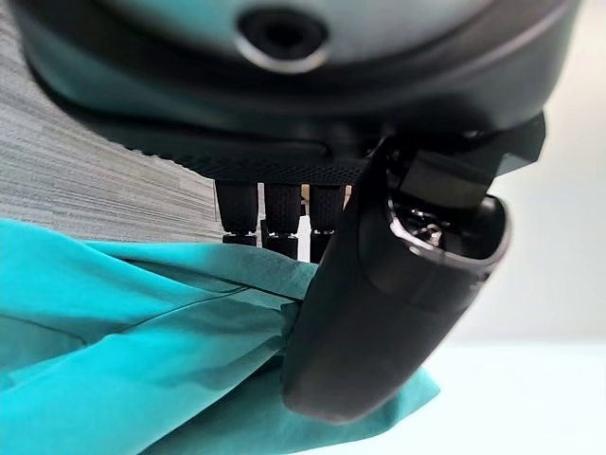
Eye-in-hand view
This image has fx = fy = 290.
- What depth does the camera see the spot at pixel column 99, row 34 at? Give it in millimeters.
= 40
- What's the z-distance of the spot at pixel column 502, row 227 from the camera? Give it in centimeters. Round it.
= 6
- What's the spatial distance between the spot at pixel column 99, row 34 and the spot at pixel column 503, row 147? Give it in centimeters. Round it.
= 8
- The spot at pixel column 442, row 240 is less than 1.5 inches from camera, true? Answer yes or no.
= No.
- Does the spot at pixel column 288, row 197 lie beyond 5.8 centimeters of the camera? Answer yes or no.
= Yes.
